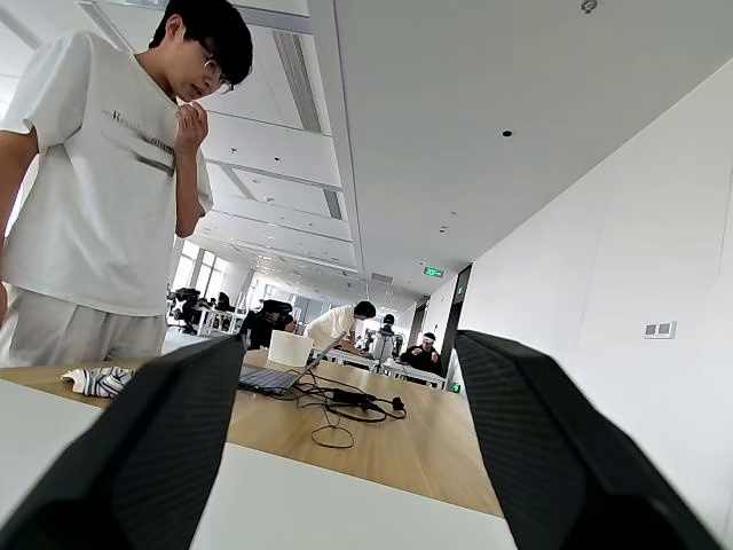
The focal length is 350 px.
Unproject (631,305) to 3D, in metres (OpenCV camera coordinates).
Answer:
(1.183, 0.023, 1.540)

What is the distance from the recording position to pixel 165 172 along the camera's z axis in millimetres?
876

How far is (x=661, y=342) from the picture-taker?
1338 millimetres

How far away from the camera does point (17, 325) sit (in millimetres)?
685

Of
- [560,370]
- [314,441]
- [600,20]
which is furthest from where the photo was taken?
[600,20]

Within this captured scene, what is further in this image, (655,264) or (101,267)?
(655,264)

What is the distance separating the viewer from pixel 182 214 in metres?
0.94

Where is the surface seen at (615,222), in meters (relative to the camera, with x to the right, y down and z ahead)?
(1.297, -0.399, 1.797)

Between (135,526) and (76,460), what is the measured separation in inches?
0.57

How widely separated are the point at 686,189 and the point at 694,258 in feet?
1.09

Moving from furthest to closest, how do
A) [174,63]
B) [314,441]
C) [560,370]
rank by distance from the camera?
[174,63]
[314,441]
[560,370]

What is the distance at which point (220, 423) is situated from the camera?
0.286 ft

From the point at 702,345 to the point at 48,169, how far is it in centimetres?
189.5

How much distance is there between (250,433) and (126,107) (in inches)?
29.84

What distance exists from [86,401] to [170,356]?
56.4 centimetres

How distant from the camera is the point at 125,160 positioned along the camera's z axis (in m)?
0.79

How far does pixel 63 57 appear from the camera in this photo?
0.67m

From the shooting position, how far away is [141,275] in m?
0.85

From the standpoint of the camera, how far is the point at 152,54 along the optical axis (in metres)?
0.81

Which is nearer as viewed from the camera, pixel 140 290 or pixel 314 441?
pixel 314 441

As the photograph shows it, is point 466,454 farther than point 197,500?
Yes

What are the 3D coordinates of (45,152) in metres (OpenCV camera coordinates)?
(-0.636, -0.294, 0.685)

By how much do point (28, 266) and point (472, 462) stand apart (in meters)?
0.96
